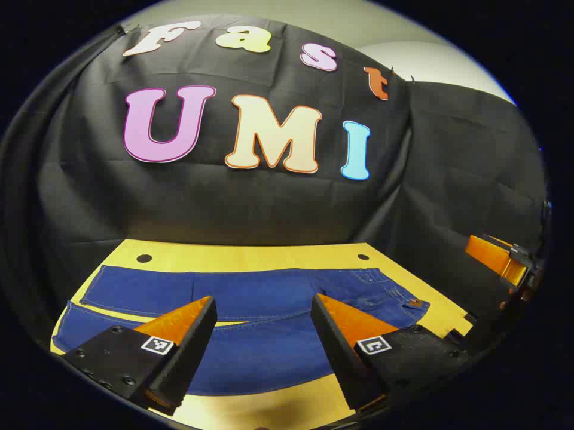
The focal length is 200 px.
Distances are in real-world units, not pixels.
How far is point [250, 127] located from point [283, 168]? Roughly is fine.

Around 199 millimeters

What is the depth value of point [283, 168]? Roughly is fine.

Around 650 millimeters

So how far away from us is the waist at [405, 298] in this picture? Roughly is fine.

Around 439 millimeters

